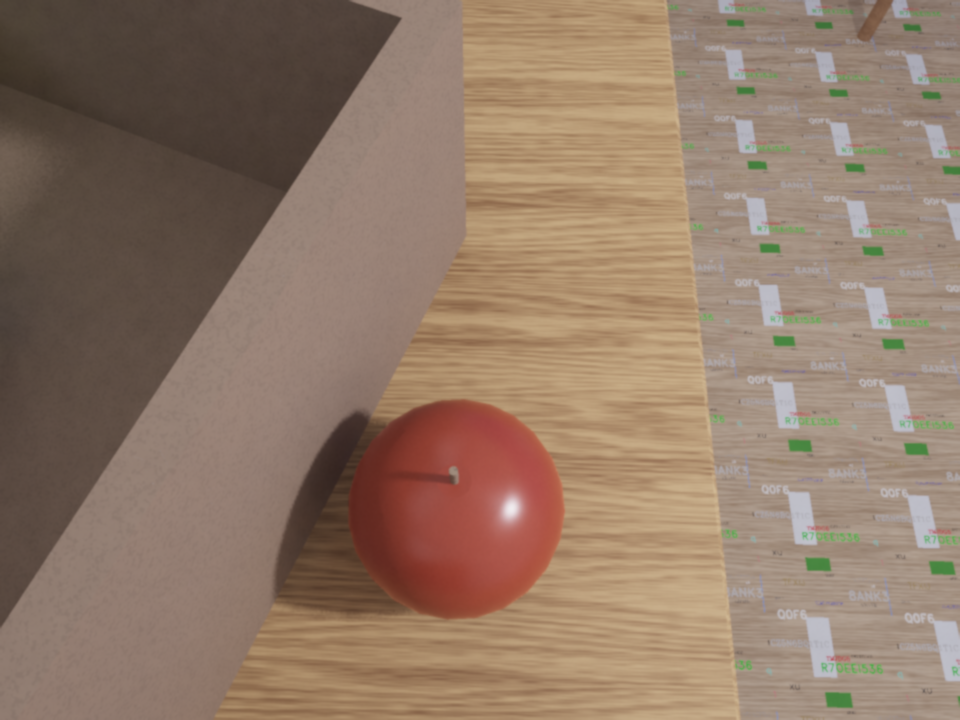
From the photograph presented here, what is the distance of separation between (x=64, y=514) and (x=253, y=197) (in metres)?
0.15

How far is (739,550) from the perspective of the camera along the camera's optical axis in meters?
1.12

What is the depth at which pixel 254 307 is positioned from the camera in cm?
17.4

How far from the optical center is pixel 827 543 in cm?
112.7

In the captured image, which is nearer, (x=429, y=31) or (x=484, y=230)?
(x=429, y=31)

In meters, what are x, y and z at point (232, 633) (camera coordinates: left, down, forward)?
(0.077, 0.085, 0.234)

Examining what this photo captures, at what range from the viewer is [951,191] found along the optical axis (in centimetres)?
139.3

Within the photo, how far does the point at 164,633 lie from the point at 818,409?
120.4 centimetres

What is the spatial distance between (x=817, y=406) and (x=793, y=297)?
0.20 m

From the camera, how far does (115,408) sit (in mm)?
288

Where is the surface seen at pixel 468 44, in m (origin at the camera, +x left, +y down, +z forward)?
(0.006, -0.155, 0.371)

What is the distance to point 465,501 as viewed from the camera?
0.21m

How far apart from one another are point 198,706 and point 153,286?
16.6 centimetres

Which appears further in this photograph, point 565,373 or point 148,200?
point 148,200

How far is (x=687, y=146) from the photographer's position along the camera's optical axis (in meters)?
1.43

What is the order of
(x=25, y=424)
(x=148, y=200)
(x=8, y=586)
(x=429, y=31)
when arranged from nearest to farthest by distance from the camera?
1. (x=429, y=31)
2. (x=8, y=586)
3. (x=25, y=424)
4. (x=148, y=200)

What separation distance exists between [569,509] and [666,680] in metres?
0.07

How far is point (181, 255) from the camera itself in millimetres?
316

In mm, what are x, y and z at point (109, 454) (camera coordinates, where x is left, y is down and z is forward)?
(138, 35, 281)

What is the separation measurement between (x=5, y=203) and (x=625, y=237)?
26.9 cm

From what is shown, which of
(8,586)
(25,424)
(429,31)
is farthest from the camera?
(25,424)

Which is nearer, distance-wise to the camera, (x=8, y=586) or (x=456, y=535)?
(x=456, y=535)

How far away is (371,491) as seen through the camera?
222 millimetres
